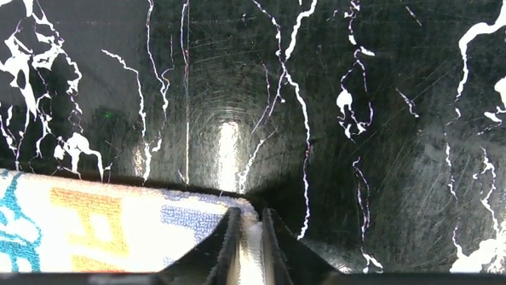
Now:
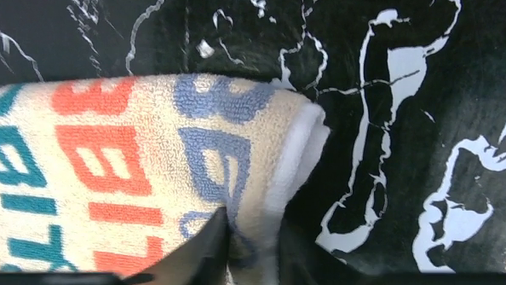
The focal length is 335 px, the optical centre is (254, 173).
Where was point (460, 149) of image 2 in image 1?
out of view
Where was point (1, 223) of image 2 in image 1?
out of view
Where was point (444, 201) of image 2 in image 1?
out of view
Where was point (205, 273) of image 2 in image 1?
on the gripper
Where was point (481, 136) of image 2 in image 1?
out of view
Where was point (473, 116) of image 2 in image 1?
out of view
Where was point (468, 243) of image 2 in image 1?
out of view
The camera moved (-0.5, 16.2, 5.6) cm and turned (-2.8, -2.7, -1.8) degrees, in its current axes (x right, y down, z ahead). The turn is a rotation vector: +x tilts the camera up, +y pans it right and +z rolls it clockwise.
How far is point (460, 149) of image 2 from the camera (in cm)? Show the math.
Match in image 1: out of view, so can't triangulate
Depth by eye ≈ 12.1 cm
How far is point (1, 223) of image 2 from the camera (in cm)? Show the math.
Match in image 1: out of view, so can't triangulate
Depth by eye ≈ 18.7 cm
